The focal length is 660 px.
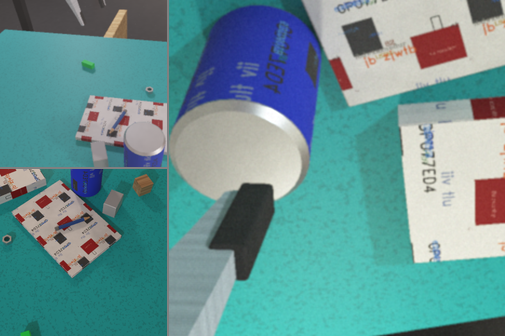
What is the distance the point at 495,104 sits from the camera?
447mm

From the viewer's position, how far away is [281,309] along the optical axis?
62.2cm

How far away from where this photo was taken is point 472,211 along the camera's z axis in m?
0.495

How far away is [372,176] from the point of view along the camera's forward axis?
508mm

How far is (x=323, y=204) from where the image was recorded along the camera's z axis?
530 millimetres

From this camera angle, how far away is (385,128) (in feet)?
1.565

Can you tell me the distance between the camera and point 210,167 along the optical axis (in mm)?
360

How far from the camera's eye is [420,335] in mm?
1832
